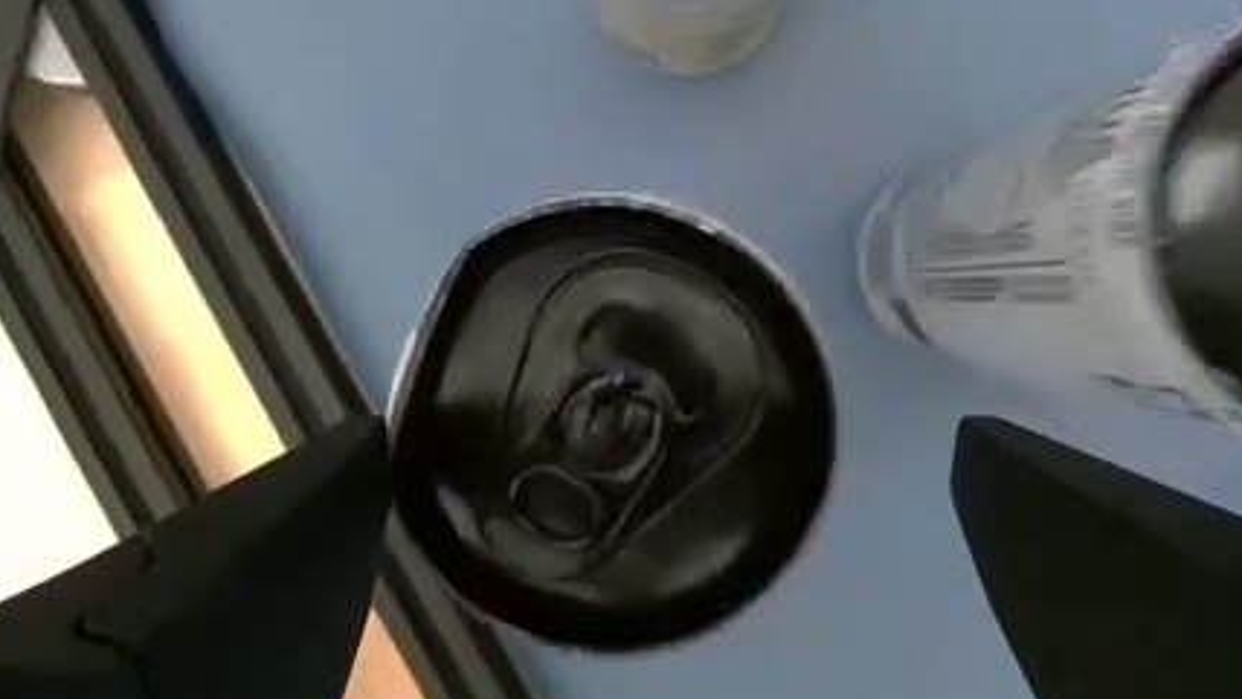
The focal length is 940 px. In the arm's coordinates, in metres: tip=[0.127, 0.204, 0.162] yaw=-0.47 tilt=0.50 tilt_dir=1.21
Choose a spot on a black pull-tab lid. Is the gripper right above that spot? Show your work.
Black pull-tab lid: at (613, 407)
Spot straight below the gripper: (672, 457)
Gap right in the image ~ -0.006 m
Gap up in the image ~ 0.006 m
Image right, in the arm's axes = (cos(yaw), sin(yaw)) = (cos(-0.47), sin(-0.47)) = (0.892, -0.453)
Image up, in the arm's axes = (-sin(yaw), cos(yaw)) = (0.453, 0.892)
Move = gap right * image right + gap up * image up = -0.006 * (0.892, -0.453) + 0.006 * (0.453, 0.892) = (-0.003, 0.008) m
New position = tip + move = (0.127, 0.204) + (-0.003, 0.008) = (0.124, 0.212) m
Distance to move = sqrt((-0.003)**2 + 0.008**2) = 0.009 m
Lined up (within 0.02 m)? 0.009 < 0.02, so yes
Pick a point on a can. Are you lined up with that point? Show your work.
Can: at (1220, 245)
Spot straight below the gripper: (672, 457)
Gap right in the image ~ 0.063 m
Gap up in the image ~ 0.023 m
Image right, in the arm's axes = (cos(yaw), sin(yaw)) = (cos(-0.47), sin(-0.47)) = (0.892, -0.453)
Image up, in the arm's axes = (-sin(yaw), cos(yaw)) = (0.453, 0.892)
Move = gap right * image right + gap up * image up = 0.063 * (0.892, -0.453) + 0.023 * (0.453, 0.892) = (0.067, -0.008) m
New position = tip + move = (0.127, 0.204) + (0.067, -0.008) = (0.194, 0.196) m
Distance to move = sqrt(0.067**2 + (-0.008)**2) = 0.067 m
Lined up (within 0.02 m)? 0.067 >= 0.02, so no
